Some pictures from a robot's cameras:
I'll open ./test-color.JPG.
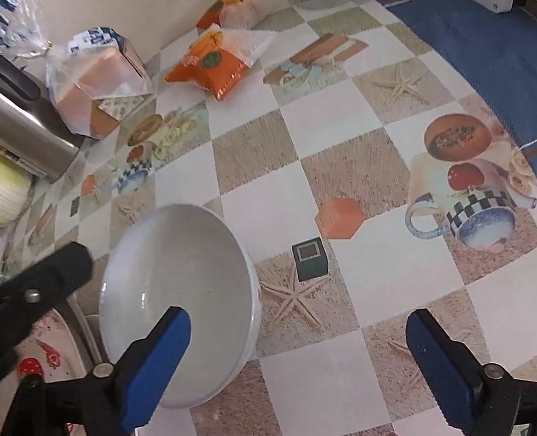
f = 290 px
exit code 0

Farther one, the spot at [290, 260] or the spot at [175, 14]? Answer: The spot at [175, 14]
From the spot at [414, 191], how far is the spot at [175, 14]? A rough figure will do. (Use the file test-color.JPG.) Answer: 43 cm
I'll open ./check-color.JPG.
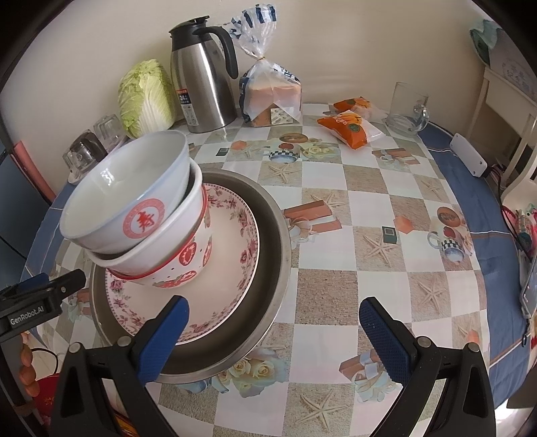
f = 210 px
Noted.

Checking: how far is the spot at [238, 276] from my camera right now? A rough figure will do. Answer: 19 cm
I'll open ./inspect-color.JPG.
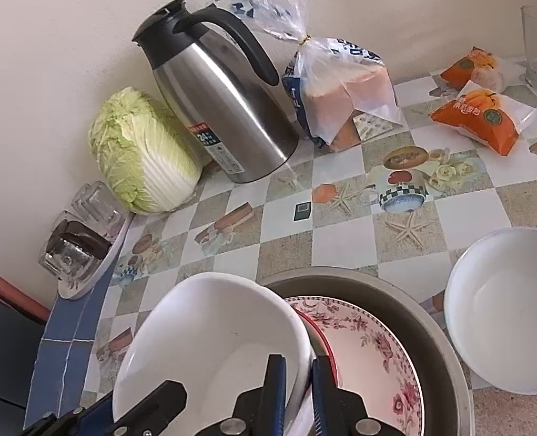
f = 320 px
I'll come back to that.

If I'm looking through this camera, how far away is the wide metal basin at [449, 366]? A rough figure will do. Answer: 14 cm
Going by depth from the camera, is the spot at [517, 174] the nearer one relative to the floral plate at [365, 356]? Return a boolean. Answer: False
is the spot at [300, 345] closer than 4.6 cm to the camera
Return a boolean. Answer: False
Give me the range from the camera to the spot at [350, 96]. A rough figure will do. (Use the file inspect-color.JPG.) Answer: 34 cm
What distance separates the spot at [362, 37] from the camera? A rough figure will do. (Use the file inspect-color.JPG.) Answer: 43 cm
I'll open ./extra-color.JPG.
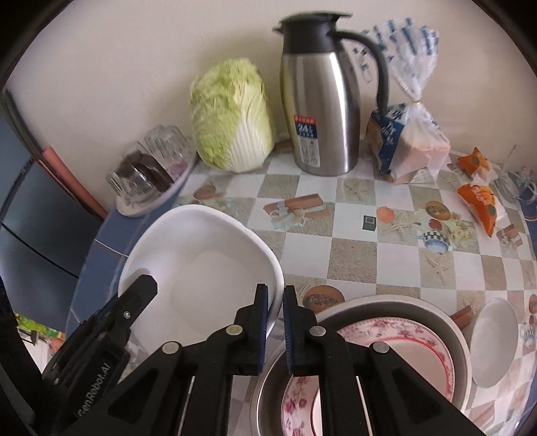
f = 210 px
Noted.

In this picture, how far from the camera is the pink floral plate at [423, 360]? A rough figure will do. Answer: 14 cm
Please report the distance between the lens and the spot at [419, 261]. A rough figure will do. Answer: 23 cm
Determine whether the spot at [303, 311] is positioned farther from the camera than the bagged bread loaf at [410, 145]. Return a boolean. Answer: False
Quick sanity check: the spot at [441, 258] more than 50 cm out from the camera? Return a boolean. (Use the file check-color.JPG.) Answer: False
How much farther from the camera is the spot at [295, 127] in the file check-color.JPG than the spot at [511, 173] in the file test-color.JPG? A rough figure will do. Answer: 24 cm
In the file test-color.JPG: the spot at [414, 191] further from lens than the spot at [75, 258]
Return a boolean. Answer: True
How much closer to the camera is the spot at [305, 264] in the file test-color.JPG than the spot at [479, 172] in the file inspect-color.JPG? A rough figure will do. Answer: 10 cm
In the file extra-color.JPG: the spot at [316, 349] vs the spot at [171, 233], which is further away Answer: The spot at [171, 233]
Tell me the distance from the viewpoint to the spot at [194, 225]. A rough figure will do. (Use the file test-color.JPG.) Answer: 17 cm
